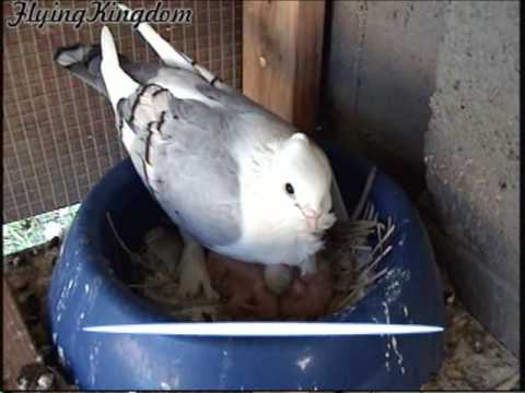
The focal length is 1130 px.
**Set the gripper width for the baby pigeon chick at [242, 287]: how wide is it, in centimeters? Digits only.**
4.4

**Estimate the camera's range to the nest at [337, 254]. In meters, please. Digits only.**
0.910

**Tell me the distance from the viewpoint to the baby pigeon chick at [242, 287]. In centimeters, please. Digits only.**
87.7

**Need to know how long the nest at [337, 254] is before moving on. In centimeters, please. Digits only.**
20.8

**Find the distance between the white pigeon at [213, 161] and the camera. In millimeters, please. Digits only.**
814

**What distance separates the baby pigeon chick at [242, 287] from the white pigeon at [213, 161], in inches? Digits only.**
4.6

